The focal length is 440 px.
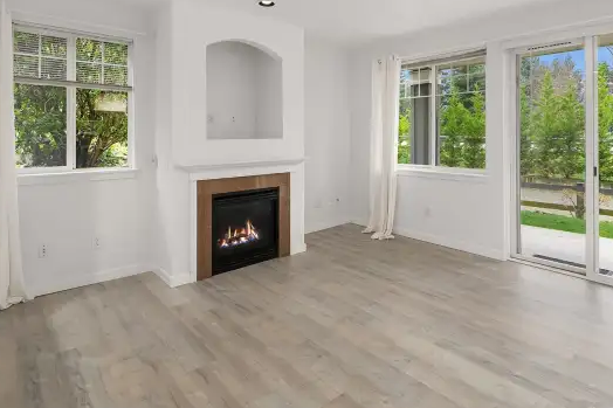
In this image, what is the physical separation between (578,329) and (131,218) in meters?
4.05

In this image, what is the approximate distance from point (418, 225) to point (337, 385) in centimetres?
366

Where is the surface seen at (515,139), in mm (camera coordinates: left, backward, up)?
(-2326, -4756, 717)

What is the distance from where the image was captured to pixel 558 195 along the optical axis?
4.43 metres

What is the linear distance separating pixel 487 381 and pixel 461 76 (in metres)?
3.88

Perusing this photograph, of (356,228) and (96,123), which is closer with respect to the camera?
(96,123)

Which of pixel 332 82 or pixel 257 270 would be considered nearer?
pixel 257 270

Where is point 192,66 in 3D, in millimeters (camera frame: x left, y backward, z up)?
(1084, -4141, 1318)

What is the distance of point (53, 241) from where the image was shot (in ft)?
13.2

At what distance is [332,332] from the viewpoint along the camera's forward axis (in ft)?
10.4

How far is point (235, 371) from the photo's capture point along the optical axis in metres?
2.67

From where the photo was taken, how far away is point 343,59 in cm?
643

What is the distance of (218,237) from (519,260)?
10.8 feet

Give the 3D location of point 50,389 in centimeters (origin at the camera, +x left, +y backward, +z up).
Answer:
(141, -250, -103)

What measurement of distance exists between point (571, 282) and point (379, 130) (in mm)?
2979

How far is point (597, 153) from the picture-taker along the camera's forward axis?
402 centimetres

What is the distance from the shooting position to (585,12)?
154 inches

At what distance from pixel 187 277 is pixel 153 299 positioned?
48 cm

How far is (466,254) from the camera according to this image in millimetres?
5130

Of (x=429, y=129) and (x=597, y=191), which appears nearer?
(x=597, y=191)

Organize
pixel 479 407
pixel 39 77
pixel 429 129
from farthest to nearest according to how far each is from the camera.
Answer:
1. pixel 429 129
2. pixel 39 77
3. pixel 479 407

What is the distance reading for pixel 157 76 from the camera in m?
4.28

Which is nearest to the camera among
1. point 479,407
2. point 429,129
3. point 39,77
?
point 479,407
